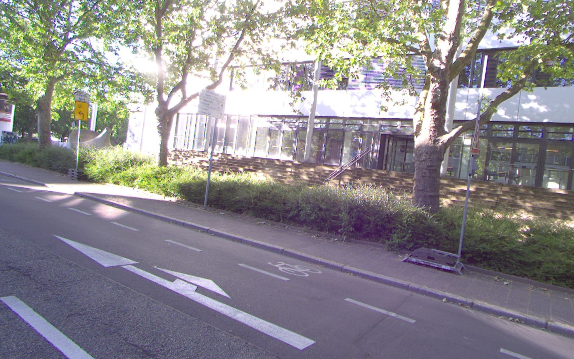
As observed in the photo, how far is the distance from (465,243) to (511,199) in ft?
24.4

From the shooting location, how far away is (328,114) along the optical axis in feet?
79.4

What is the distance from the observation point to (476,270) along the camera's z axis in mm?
7075

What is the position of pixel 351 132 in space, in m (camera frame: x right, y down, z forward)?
(4.36, -3.02, 24.22)

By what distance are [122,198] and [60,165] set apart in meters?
7.18

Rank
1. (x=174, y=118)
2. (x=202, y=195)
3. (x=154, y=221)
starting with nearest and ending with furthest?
1. (x=154, y=221)
2. (x=202, y=195)
3. (x=174, y=118)

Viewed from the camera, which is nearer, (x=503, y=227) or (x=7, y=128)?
(x=503, y=227)

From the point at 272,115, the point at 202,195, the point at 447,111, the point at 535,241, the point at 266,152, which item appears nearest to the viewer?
the point at 535,241

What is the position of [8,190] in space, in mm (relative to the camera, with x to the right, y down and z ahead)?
(-8312, 304, 11615)

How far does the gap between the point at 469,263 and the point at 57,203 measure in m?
10.3

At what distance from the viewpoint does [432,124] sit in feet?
27.6

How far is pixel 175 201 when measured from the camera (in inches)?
498

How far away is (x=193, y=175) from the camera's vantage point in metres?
13.0

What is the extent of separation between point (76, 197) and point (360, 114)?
1621cm

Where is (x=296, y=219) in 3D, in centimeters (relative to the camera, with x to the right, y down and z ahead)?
(28, 105, 983)

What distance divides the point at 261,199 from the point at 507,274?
6571mm

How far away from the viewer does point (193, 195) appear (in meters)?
12.3

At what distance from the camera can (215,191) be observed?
11979 millimetres

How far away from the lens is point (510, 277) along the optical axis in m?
6.74

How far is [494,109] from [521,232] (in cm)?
289

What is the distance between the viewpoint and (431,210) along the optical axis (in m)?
8.27

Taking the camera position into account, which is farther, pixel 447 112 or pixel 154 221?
pixel 154 221

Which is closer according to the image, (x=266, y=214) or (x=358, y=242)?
(x=358, y=242)
